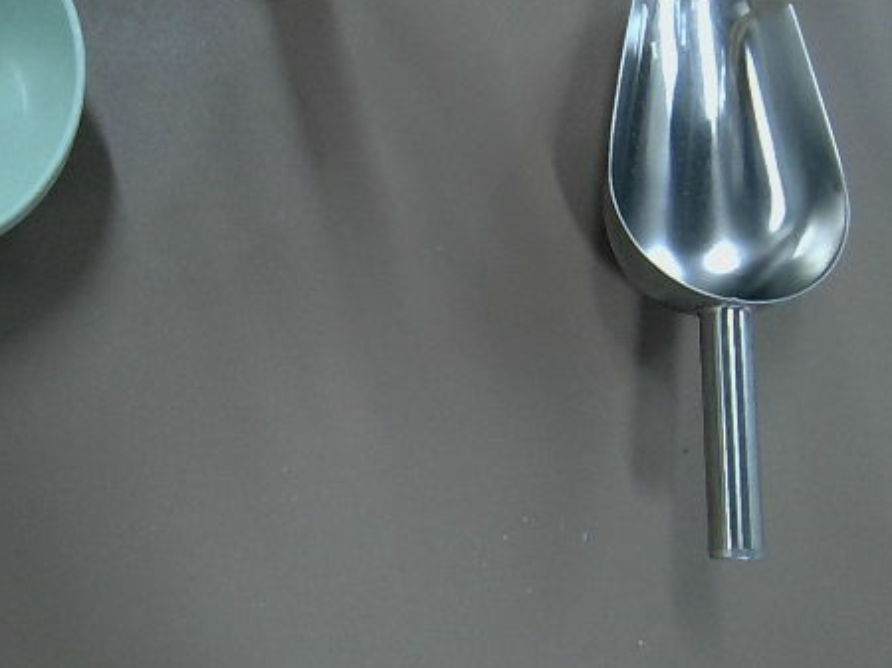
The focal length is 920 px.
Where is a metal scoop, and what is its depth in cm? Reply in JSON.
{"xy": [728, 199], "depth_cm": 36.5}
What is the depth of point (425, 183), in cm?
37.7
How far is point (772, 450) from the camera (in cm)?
38.9
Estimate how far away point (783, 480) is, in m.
0.389
